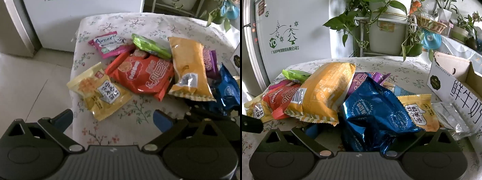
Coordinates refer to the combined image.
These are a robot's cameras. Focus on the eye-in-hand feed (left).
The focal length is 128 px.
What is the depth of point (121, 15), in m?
0.361
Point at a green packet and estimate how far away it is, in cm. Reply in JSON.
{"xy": [150, 46], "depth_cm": 19.9}
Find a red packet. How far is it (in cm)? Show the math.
Location: (140, 75)
Edges: (113, 61), (169, 84)
Size in pixels = √((169 - 113)² + (84 - 61)²) = 61 px
Real size ≈ 9.5 cm
Distance = focal length · real size / size in pixels = 128 · 9.5 / 61 = 19.9 cm
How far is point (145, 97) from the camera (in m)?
0.196
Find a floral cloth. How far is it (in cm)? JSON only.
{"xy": [131, 22], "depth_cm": 33.3}
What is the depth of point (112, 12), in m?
0.382
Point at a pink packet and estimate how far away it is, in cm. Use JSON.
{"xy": [111, 46], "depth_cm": 22.9}
